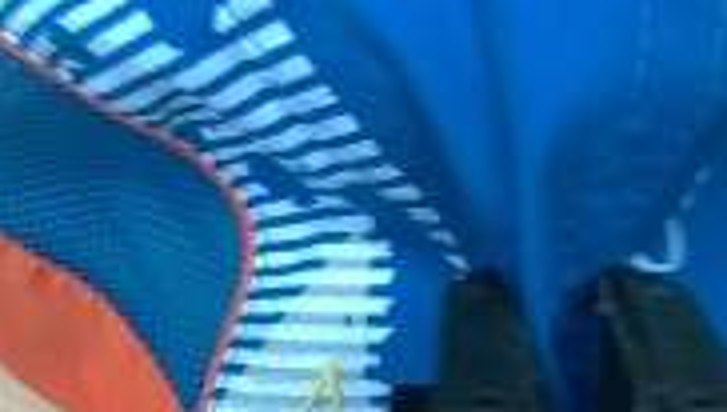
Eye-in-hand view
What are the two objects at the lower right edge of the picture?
They are the dark fingers of a gripper.
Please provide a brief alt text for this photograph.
Gripper fingers over blue fabric with white stripes
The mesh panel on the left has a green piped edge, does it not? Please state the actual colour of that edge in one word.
Red.
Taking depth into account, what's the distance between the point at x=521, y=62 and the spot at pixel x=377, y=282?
The distance separating the point at x=521, y=62 and the spot at pixel x=377, y=282 is roughly 3.3 centimetres.
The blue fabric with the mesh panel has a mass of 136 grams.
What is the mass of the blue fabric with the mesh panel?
The blue fabric with the mesh panel has a mass of 136 grams.
